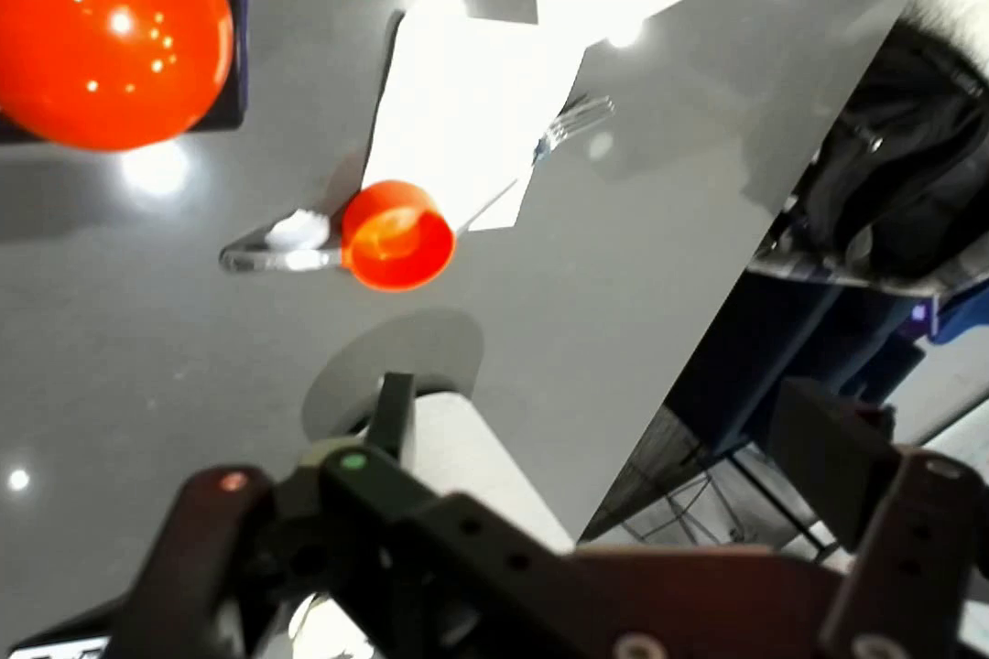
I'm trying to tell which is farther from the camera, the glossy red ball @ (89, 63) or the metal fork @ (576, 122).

It would be the metal fork.

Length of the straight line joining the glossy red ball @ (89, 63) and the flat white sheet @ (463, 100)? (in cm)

Estimated: 26.6cm.

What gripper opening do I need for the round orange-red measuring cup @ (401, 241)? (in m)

Something like 0.072m.

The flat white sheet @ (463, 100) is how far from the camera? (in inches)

Close to 17.3in.

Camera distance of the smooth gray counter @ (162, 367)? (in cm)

Somewhere near 45.7cm.

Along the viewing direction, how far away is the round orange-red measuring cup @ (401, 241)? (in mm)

466mm.

